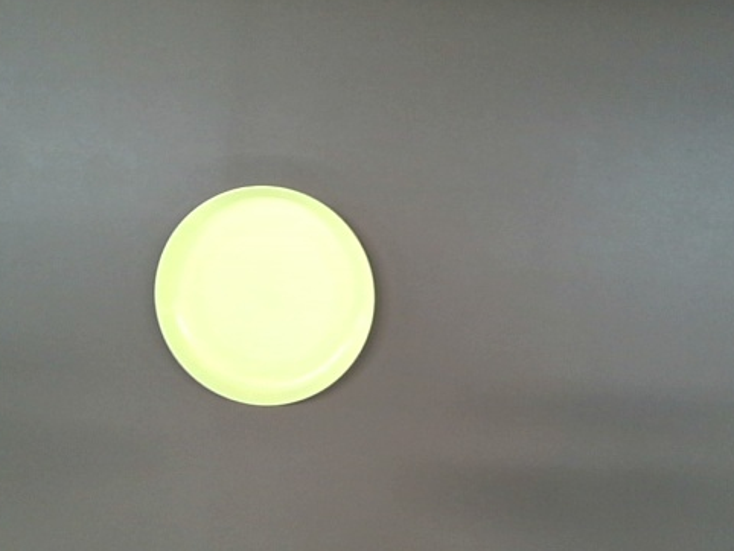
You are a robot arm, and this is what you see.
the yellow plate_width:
18.6 cm
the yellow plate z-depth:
50.9 cm
